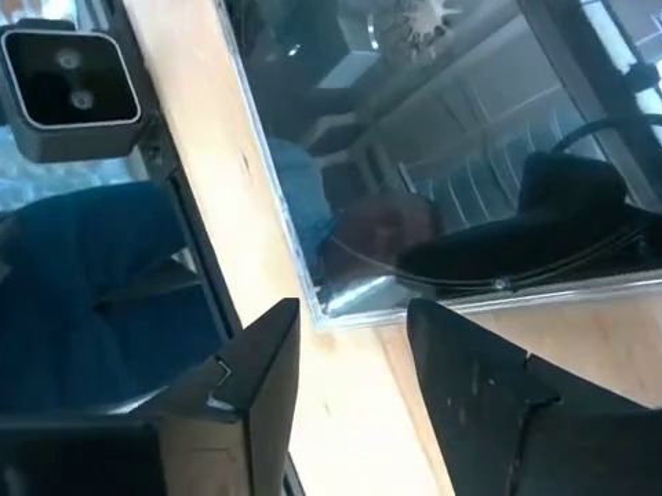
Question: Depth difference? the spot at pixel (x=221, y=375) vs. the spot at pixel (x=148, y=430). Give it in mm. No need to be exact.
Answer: 35

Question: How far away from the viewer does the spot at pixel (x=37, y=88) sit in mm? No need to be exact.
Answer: 178

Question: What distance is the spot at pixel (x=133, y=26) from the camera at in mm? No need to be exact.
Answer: 196

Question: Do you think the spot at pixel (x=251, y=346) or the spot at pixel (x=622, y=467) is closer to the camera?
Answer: spot at pixel (x=622, y=467)

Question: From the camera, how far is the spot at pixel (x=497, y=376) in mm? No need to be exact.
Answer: 69

